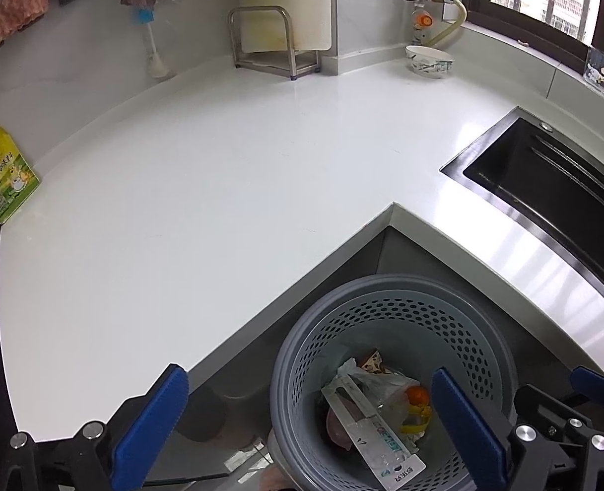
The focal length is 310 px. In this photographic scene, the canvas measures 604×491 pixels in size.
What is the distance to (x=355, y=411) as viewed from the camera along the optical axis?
0.391 m

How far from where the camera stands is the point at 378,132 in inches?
16.29

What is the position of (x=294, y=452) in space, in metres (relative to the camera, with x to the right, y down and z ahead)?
(-0.008, 0.185, 0.229)

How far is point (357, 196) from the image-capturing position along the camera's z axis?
12.84 inches

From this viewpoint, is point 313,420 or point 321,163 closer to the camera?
point 321,163

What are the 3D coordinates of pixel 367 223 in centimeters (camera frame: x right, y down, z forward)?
(6.5, -2.3, 30.1)

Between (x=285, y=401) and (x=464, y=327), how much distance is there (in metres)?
0.227

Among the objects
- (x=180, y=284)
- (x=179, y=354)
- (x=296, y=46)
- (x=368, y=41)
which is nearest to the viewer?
(x=179, y=354)

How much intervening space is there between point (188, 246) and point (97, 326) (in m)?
0.126

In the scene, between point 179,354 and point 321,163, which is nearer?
point 179,354

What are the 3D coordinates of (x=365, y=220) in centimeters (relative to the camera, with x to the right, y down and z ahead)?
(6.4, -2.6, 30.4)

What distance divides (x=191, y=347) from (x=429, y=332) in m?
0.308

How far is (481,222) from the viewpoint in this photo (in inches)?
11.63

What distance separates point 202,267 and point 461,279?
0.277 metres

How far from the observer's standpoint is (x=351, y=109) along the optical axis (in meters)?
0.465

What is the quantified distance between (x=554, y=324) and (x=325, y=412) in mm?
365

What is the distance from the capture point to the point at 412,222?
31.3cm

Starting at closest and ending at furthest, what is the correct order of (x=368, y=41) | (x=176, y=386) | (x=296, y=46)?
(x=176, y=386) < (x=296, y=46) < (x=368, y=41)

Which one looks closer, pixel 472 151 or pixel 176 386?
pixel 176 386

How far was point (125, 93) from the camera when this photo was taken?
0.527m

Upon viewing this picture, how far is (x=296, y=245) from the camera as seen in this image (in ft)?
0.942

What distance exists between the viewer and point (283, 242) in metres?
0.290

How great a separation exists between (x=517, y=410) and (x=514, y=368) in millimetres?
178
